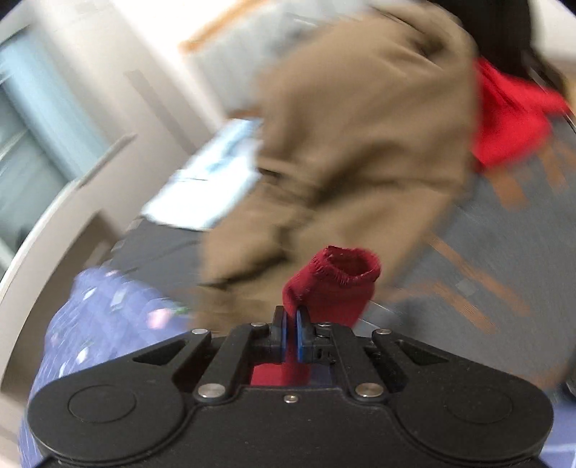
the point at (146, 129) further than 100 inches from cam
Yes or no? no
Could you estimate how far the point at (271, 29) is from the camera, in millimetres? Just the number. 877
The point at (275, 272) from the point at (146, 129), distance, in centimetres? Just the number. 162.8
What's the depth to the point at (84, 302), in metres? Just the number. 0.647
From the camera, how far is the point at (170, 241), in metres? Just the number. 0.668
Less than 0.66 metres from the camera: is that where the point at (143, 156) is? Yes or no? no
